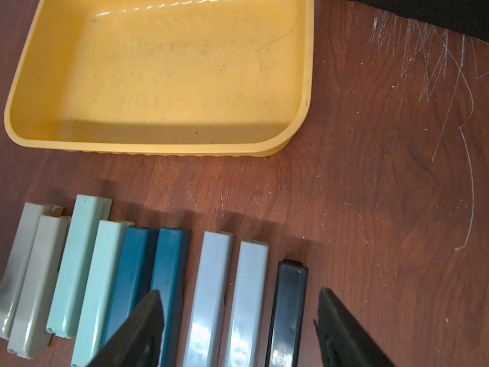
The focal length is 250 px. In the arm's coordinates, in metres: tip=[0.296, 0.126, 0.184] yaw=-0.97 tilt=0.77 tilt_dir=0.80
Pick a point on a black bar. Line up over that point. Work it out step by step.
Black bar: pixel (291, 281)
Where the gripper would land: (276, 267)
Error right in the image ≈ 0.016 m
Error up in the image ≈ -0.007 m
Image right, in the arm's axes = (cos(yaw), sin(yaw)) = (cos(-0.97), sin(-0.97)) = (0.565, -0.825)
Image up, in the arm's axes = (-sin(yaw), cos(yaw)) = (0.825, 0.565)
Move = error right × image right + error up × image up = 0.016 × (0.565, -0.825) + (-0.007) × (0.825, 0.565) = (0.003, -0.017) m
Target = tip + move = (0.296, 0.126) + (0.003, -0.017) = (0.299, 0.109) m
Length of the move = √(0.003² + (-0.017)²) = 0.017 m
Lined up before the move (within 0.02 m)? 0.017 < 0.02, so yes
